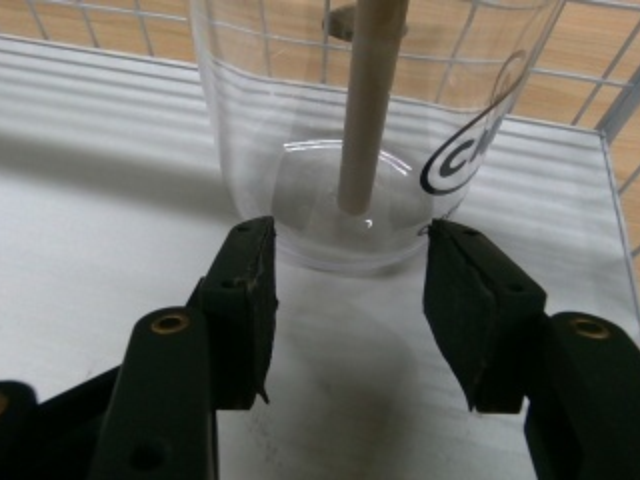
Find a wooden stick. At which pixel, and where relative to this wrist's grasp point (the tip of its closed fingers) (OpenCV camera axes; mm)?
(371, 99), offset (0, -29, -44)

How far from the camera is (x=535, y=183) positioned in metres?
0.151

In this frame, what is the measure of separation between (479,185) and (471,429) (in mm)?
81

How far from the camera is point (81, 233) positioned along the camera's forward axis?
0.435 ft

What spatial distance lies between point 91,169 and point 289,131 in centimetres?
9.9

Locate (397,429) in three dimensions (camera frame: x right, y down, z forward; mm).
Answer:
(18, 45, 104)

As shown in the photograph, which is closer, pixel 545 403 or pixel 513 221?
pixel 545 403

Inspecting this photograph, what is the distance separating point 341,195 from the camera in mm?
88

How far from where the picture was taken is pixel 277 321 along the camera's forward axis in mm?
118

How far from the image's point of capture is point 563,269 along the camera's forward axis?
0.131 metres

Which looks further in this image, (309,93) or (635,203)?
(635,203)

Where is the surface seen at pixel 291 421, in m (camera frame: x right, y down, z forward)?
(-0.007, 0.044, 0.105)

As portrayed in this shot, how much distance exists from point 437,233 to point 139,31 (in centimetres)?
20.2

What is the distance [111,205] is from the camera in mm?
138

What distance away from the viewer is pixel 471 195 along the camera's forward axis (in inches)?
5.79

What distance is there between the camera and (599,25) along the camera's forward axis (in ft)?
0.778

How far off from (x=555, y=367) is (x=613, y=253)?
96mm

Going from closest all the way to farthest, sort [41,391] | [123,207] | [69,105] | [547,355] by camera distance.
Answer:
[547,355] < [41,391] < [123,207] < [69,105]
